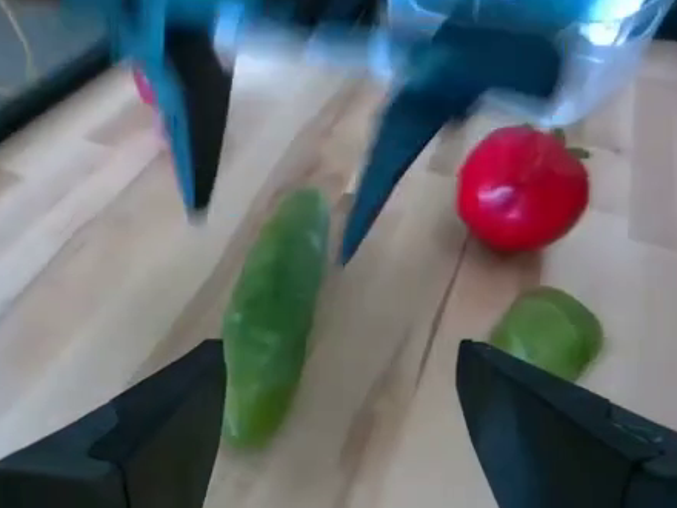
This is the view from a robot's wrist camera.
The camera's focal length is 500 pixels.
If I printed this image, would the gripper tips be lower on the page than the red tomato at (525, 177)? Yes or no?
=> Yes.
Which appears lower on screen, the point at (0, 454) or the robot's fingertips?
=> The point at (0, 454) is lower in the picture.
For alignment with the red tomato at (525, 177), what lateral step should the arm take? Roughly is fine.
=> That's 4 inches to the right.
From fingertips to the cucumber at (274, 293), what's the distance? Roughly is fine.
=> 5 inches from the fingertips.
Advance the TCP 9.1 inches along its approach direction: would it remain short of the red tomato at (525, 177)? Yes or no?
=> no
